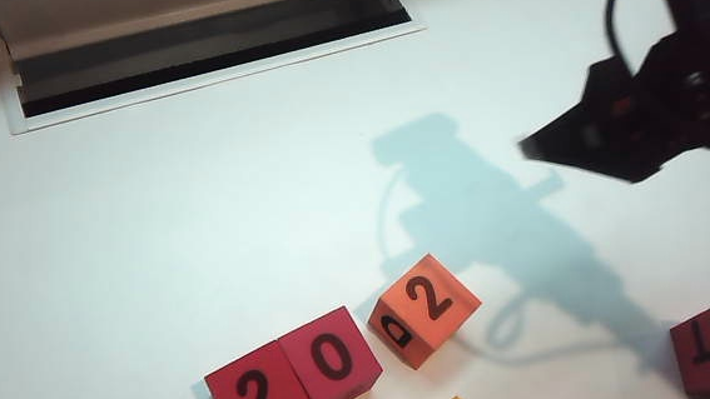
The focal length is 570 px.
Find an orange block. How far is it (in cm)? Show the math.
Position in the image: (427, 304)
Edge pixels: (387, 344), (455, 277)
Apparent span = √((455 − 387)² + (344 − 277)²) = 95 px
Actual span ≈ 7.0 cm
Distance from the camera = focal length × actual span / apparent span = 570 × 7.0 / 95 = 42.0 cm
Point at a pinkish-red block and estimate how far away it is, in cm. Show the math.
Position in the image: (336, 365)
Edge pixels: (298, 377), (366, 344)
Apparent span = √((366 − 298)² + (377 − 344)²) = 76 px
Actual span ≈ 4.8 cm
Distance from the camera = focal length × actual span / apparent span = 570 × 4.8 / 76 = 36.0 cm
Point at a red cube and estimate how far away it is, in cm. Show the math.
Position in the image: (689, 335)
Edge pixels: (689, 319), (689, 393)
Apparent span = 393 − 319 = 74 px
Actual span ≈ 5.4 cm
Distance from the camera = focal length × actual span / apparent span = 570 × 5.4 / 74 = 41.6 cm
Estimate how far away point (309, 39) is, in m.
0.56
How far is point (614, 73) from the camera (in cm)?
27.4
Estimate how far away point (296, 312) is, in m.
0.43
